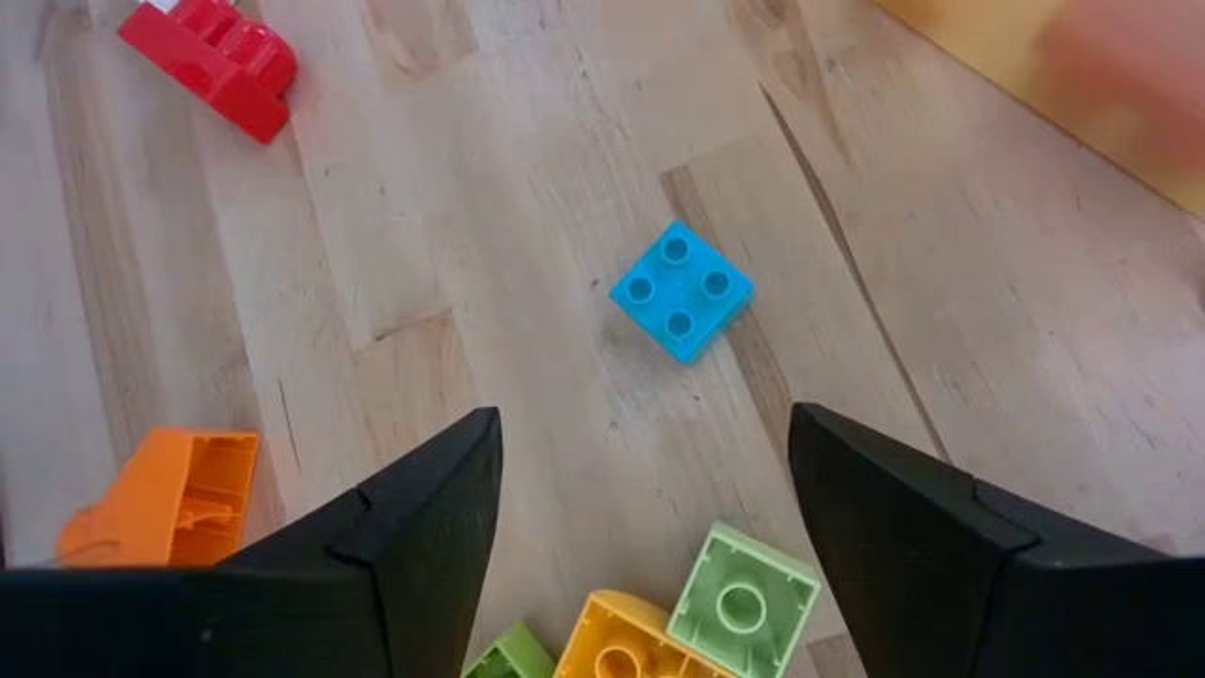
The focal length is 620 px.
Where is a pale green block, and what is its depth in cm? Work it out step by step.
Pixel: (746, 601)
Endpoints: (689, 578), (801, 633)
Span in the image = sqrt((801 - 689)^2 + (633 - 578)^2) = 125 px
Physical span: about 3.2 cm
Distance from the camera = focal length * physical span / span in the image = 620 * 3.2 / 125 = 15.9 cm
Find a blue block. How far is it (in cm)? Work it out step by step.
Pixel: (684, 292)
Endpoints: (644, 256), (724, 329)
Span in the image = sqrt((724 - 644)^2 + (329 - 256)^2) = 108 px
Physical span: about 3.3 cm
Distance from the camera = focal length * physical span / span in the image = 620 * 3.3 / 108 = 18.9 cm
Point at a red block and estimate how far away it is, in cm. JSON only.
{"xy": [211, 48], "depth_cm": 23.7}
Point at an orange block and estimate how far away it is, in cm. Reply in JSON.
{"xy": [164, 518], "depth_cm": 20.8}
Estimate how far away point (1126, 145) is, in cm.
17.1
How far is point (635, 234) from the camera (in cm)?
21.3
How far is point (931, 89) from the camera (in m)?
0.195
